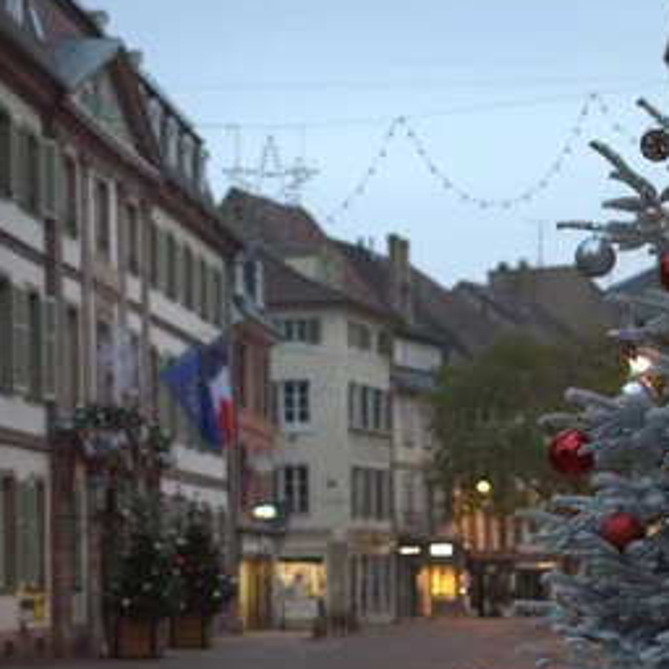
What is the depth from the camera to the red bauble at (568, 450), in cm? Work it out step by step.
Opposite edges: (571, 428), (571, 478)
Actual size parallel to the image plane ≈ 15.4 cm
Apparent size = 478 - 428 = 50 px
Focal length ≈ 2360 px
Distance from the camera = focal length × actual size / apparent size = 2360 × 15.4 / 50 = 726.9 cm
